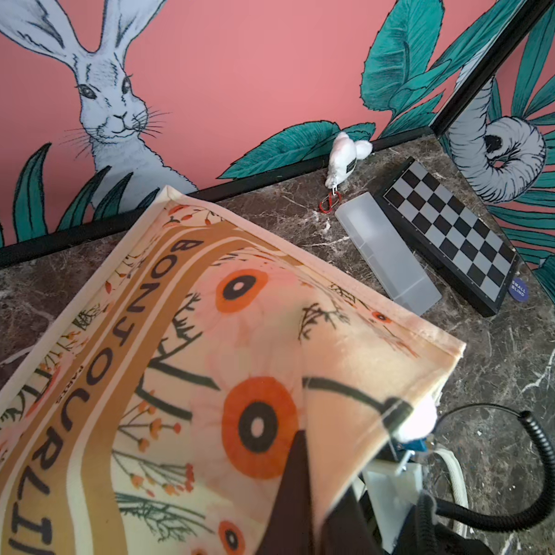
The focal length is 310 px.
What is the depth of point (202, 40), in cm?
31.6
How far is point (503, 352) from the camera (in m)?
0.538
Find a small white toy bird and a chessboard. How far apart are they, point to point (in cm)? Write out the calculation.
Small white toy bird: pixel (348, 151), depth ~ 51.4 cm
Chessboard: pixel (472, 259), depth ~ 55.9 cm
Offset across the image ~ 28.1 cm
Depth offset = 55.9 - 51.4 = 4.5 cm
Distance = sqrt(offset across the image**2 + depth offset**2) = sqrt(28.1**2 + 4.5**2) = 28.5 cm
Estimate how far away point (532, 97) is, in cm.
59.5
